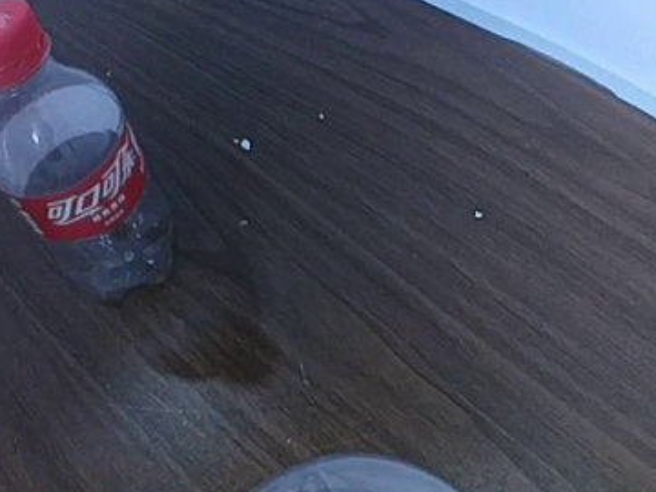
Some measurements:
camera range to the spot at pixel [186, 297]:
11.9 inches
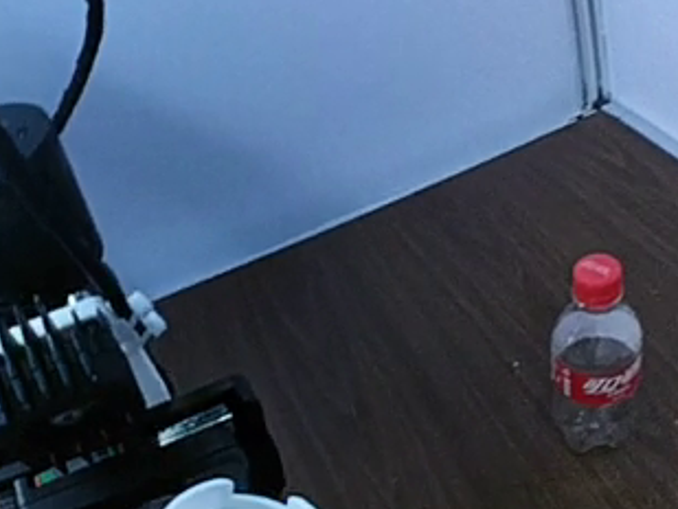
camera range to the spot at pixel [639, 159]:
30.1 inches
